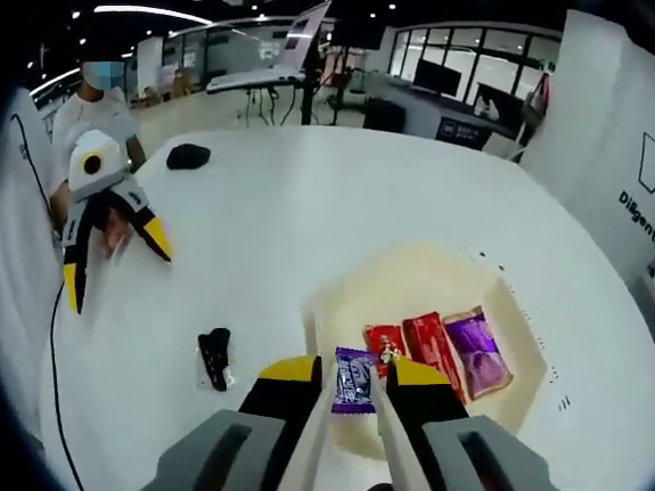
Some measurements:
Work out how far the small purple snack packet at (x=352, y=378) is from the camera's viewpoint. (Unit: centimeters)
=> About 12.0 cm.
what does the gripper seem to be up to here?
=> moving a small snack packet
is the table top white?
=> yes
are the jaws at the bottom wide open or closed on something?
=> closed on something
